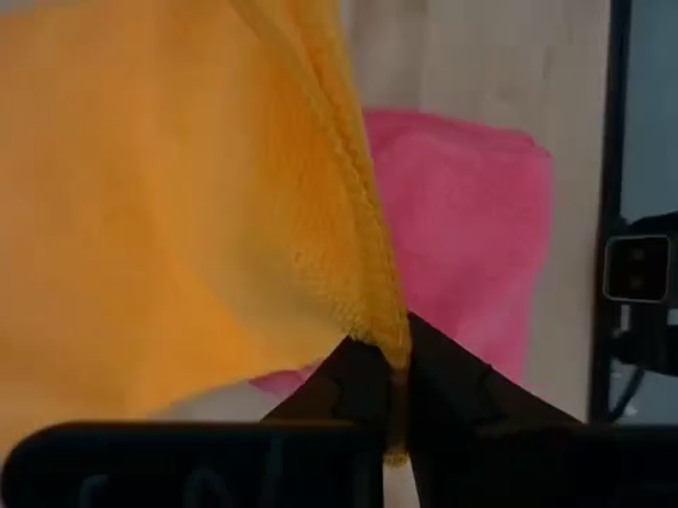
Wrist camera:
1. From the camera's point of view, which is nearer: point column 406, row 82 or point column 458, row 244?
Point column 458, row 244
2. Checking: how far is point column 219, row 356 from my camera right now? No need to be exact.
21 cm
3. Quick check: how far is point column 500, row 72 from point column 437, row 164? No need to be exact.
12 cm
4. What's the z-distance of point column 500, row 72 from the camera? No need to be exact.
29 cm
